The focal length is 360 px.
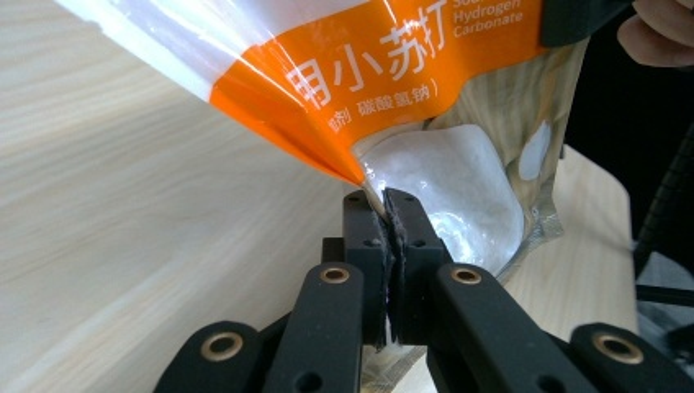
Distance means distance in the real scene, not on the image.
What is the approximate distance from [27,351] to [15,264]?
34 millimetres

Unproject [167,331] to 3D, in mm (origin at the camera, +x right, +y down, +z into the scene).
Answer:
(-68, 51, 133)

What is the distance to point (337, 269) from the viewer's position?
0.237 ft

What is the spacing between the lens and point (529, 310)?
20.3cm

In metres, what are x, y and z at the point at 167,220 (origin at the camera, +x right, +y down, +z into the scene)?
(-0.081, 0.011, 0.161)

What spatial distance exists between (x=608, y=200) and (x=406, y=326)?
1.062 feet

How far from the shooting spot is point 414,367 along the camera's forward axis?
15.8 centimetres

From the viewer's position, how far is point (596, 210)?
298 millimetres

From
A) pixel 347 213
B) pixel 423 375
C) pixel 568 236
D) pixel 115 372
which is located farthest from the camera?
pixel 568 236

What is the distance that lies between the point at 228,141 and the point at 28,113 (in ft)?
0.302

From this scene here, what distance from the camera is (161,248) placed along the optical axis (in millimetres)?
152

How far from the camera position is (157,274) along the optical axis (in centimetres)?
14.5

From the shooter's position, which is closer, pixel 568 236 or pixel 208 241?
pixel 208 241

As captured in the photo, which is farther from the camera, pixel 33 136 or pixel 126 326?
pixel 33 136

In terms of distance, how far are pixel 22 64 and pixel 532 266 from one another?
315mm

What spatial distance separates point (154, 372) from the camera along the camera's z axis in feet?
0.407

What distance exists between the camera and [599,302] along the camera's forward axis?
8.98 inches

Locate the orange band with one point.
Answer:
[369,72]
